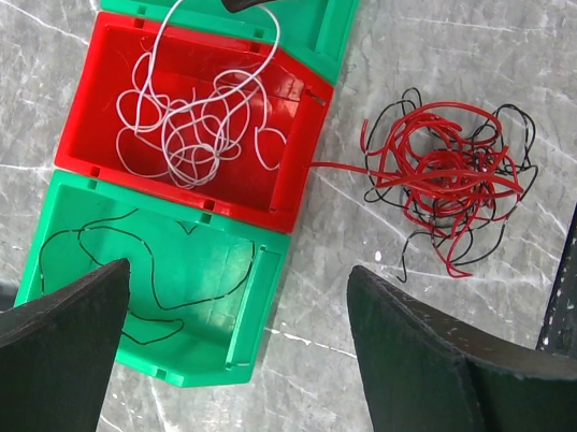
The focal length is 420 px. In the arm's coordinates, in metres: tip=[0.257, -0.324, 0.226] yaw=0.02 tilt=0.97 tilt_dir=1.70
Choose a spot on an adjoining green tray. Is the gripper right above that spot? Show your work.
Adjoining green tray: at (214, 262)
Going straight down, the gripper lands at: (290, 264)
Offset right in the image ≈ -0.065 m
Offset up in the image ≈ 0.000 m
Image right, in the arm's axes = (cos(yaw), sin(yaw)) = (cos(0.02), sin(0.02)) = (1.000, 0.020)
Image up, in the arm's axes = (-sin(yaw), cos(yaw)) = (-0.020, 1.000)
Move = offset right · image right + offset up · image up = -0.065 · (1.000, 0.020) + 0.000 · (-0.020, 1.000) = (-0.065, -0.001) m
New position = tip + move = (0.257, -0.324) + (-0.065, -0.001) = (0.192, -0.325) m
Distance to move = √((-0.065)² + (-0.001)²) = 0.065 m
Lined up (within 0.02 m)? 0.065 ≥ 0.02, so no
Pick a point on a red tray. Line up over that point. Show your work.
Red tray: at (249, 193)
Going straight down, the gripper lands at: (290, 264)
Offset right in the image ≈ -0.034 m
Offset up in the image ≈ 0.059 m
Image right, in the arm's axes = (cos(yaw), sin(yaw)) = (cos(0.02), sin(0.02)) = (1.000, 0.020)
Image up, in the arm's axes = (-sin(yaw), cos(yaw)) = (-0.020, 1.000)
Move = offset right · image right + offset up · image up = -0.034 · (1.000, 0.020) + 0.059 · (-0.020, 1.000) = (-0.035, 0.058) m
New position = tip + move = (0.257, -0.324) + (-0.035, 0.058) = (0.222, -0.266) m
Distance to move = √((-0.035)² + 0.058²) = 0.068 m
Lined up already (within 0.02 m)? 0.068 ≥ 0.02, so no
